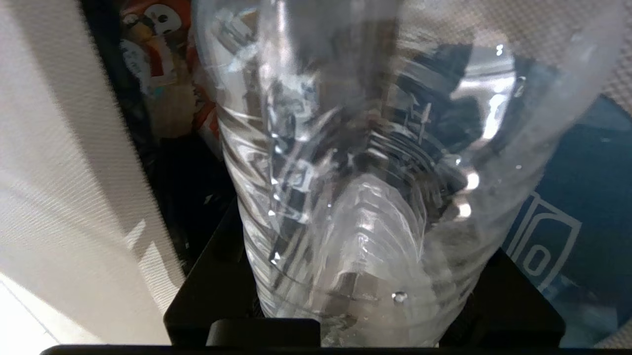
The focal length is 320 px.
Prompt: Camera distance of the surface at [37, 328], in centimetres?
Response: 64.4 centimetres.

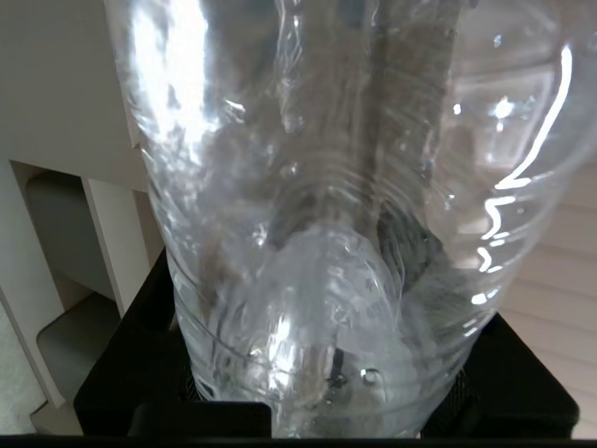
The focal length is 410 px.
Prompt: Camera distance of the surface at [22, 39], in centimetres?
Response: 38.7 centimetres.

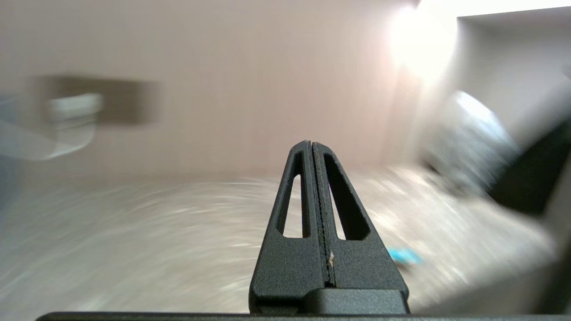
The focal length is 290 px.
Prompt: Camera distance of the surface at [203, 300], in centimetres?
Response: 36.4 centimetres.

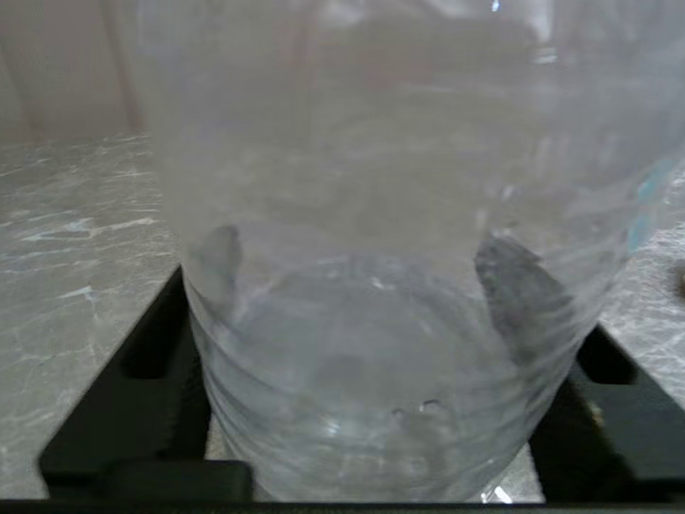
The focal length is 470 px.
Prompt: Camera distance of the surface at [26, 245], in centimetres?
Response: 26.5 centimetres.

